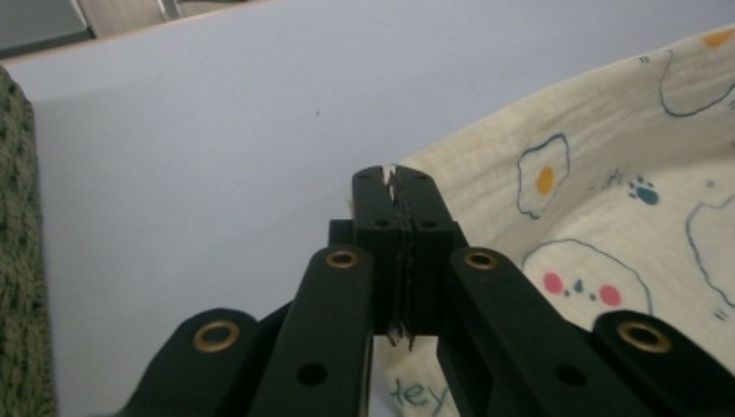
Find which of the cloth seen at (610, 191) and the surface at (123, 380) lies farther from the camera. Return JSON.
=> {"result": "cloth seen at (610, 191)"}
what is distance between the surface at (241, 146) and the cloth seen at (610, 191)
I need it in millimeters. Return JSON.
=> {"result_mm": 176}
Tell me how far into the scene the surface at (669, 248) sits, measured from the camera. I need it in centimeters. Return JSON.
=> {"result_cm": 16.4}
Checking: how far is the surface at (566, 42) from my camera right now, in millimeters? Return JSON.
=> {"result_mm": 260}
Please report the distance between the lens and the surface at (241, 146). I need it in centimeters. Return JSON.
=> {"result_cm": 19.4}
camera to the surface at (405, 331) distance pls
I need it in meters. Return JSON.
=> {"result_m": 0.090}
